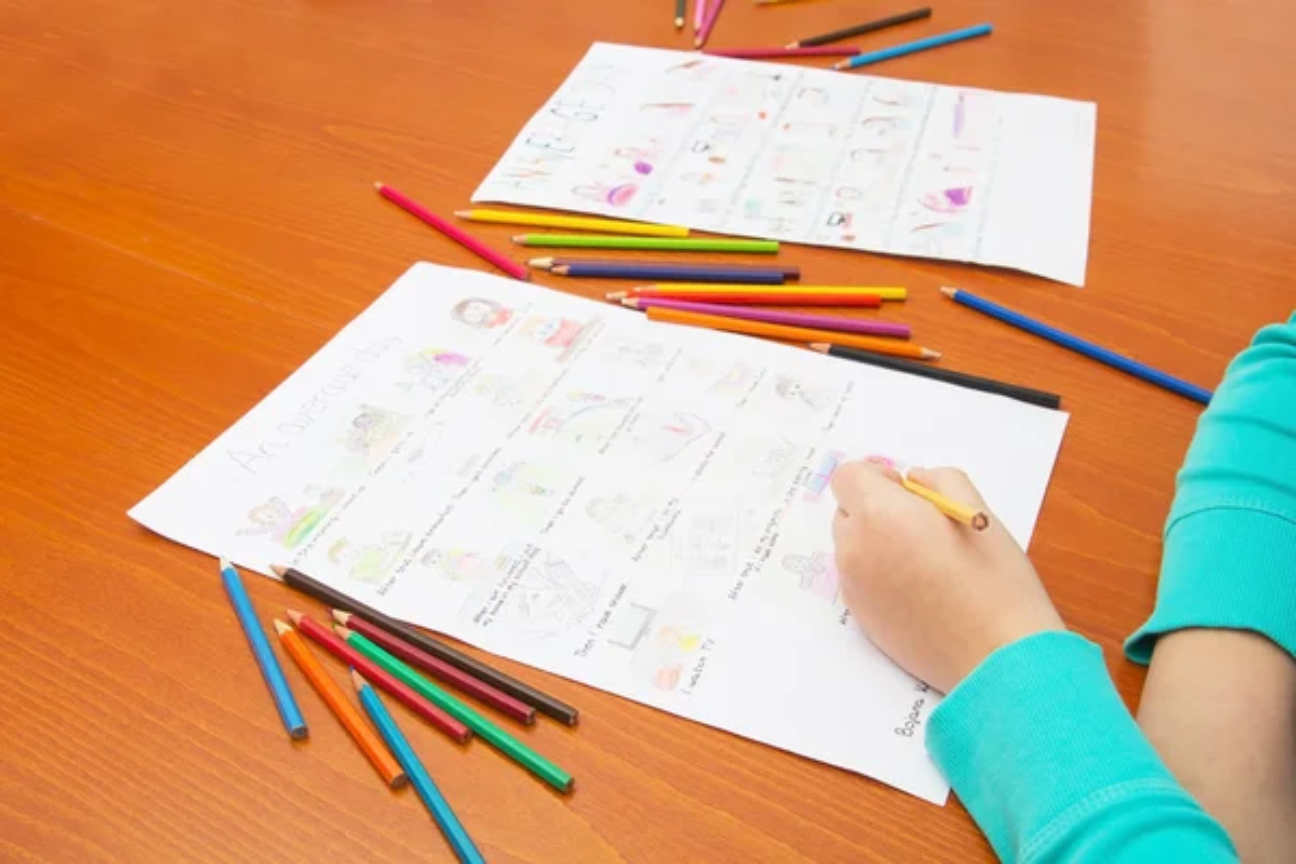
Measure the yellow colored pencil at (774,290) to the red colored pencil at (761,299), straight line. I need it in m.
About 0.009 meters

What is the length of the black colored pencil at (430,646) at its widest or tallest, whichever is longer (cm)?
About 16.7 centimeters

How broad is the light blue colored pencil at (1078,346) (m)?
About 0.008 meters

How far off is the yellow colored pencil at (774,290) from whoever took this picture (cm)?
About 114.3 centimeters

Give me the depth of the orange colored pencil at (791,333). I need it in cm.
About 111.8 centimeters

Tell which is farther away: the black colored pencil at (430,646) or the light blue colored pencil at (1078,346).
The light blue colored pencil

